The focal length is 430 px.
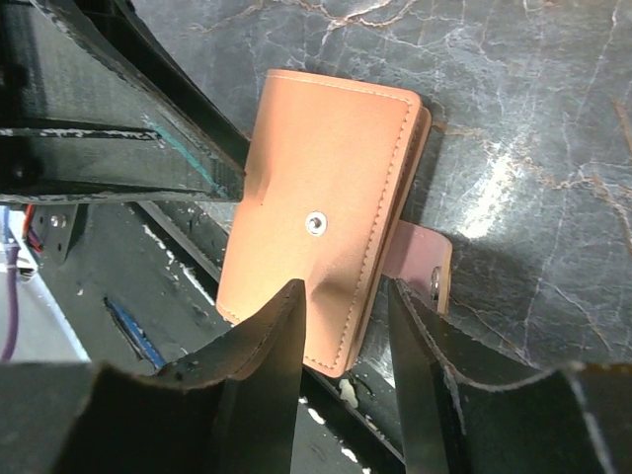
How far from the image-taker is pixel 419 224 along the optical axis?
15.0 centimetres

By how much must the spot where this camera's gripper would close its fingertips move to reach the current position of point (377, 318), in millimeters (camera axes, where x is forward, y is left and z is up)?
(13, -13, -13)

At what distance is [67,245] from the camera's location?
1.054 ft

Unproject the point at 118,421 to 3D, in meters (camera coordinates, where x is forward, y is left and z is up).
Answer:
(0.036, 0.016, -0.015)

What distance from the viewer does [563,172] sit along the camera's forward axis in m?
0.120

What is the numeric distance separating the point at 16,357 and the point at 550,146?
45.6 centimetres

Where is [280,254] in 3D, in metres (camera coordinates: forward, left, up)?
(0.168, 0.013, -0.007)

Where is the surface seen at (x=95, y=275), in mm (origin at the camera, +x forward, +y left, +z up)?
(302, 149, -26)

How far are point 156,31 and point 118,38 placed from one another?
103mm

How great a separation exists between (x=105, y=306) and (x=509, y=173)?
264 millimetres

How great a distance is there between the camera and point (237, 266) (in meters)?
0.183

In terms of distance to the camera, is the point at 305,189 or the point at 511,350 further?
the point at 305,189

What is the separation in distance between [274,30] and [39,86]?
0.099 meters

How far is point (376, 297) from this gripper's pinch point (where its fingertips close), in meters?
0.018

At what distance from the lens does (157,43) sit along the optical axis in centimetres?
18.1

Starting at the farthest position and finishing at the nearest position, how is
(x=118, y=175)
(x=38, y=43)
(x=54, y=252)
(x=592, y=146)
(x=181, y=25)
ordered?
1. (x=54, y=252)
2. (x=181, y=25)
3. (x=118, y=175)
4. (x=38, y=43)
5. (x=592, y=146)

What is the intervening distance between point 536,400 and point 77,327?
13.56 inches

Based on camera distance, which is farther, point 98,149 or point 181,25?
point 181,25

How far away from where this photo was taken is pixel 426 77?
0.148m

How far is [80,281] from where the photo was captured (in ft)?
1.031

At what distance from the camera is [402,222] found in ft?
0.499

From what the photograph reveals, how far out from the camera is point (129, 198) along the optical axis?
161 millimetres

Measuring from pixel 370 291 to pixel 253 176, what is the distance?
69mm

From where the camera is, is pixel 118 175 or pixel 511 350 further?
pixel 118 175

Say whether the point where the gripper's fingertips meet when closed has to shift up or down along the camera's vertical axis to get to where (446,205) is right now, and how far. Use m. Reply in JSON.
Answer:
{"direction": "up", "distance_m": 0.028}

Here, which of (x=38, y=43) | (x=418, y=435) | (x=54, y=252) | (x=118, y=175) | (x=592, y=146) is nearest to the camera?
(x=418, y=435)

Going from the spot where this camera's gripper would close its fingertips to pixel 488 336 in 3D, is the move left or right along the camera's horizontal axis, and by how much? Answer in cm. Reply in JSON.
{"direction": "right", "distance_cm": 4.5}
